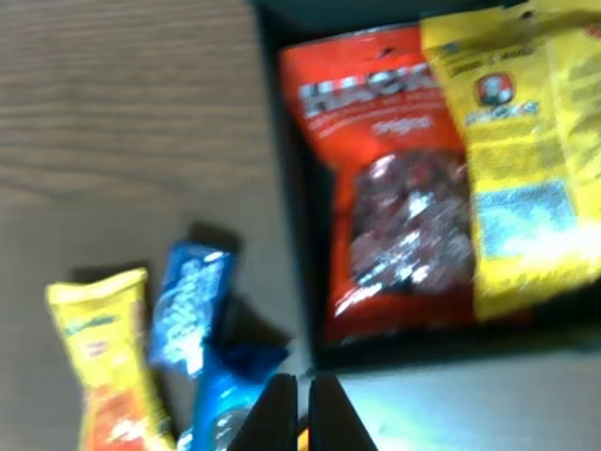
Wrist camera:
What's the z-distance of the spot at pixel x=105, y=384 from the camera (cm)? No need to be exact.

31cm.

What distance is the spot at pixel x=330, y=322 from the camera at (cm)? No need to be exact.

26cm.

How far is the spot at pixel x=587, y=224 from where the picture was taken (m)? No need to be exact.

0.22m.

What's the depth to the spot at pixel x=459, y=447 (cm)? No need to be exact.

29cm.

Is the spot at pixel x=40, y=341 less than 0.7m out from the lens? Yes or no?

Yes.

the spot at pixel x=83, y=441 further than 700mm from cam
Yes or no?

No.

